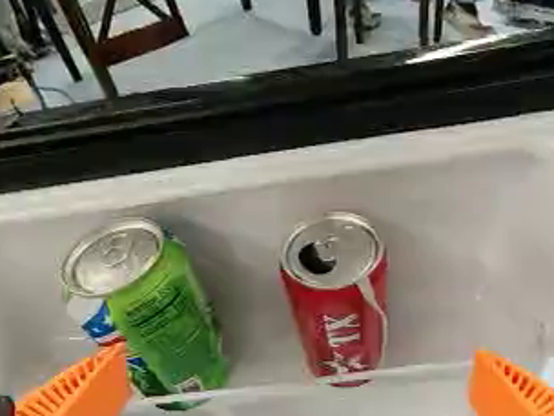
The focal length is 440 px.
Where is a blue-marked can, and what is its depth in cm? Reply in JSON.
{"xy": [95, 322], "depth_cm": 20.7}
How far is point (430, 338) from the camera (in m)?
0.303
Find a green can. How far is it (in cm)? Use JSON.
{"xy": [168, 325], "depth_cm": 22.1}
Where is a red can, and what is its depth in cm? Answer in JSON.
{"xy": [345, 325], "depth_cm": 22.4}
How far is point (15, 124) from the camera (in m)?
0.210
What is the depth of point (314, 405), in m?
0.352
